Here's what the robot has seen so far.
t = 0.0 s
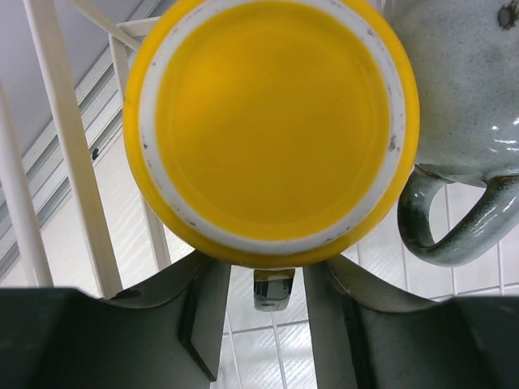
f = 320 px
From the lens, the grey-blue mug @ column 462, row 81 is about 8.6 centimeters away.
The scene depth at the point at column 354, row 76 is 8.0 centimeters.
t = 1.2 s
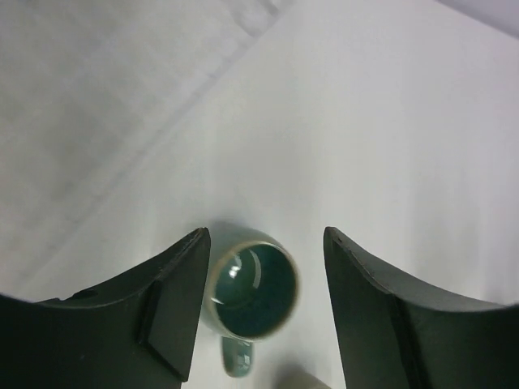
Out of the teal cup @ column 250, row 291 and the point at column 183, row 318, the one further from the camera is the teal cup @ column 250, row 291.
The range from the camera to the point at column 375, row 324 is 7.8 centimeters.
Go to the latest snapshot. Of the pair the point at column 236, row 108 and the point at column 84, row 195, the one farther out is the point at column 236, row 108.
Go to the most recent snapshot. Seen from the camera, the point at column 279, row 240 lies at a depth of 39.2 centimeters.
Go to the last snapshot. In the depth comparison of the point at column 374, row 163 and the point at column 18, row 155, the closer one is the point at column 18, row 155.
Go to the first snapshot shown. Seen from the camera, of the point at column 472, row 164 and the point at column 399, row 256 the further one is the point at column 399, row 256.
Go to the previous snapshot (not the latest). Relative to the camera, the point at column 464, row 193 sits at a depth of 21.0 centimeters.
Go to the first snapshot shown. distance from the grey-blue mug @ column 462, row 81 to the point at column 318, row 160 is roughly 4.6 centimeters
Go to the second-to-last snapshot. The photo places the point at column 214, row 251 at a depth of 8.6 centimeters.
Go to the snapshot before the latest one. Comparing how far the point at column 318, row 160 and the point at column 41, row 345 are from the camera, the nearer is the point at column 41, row 345.
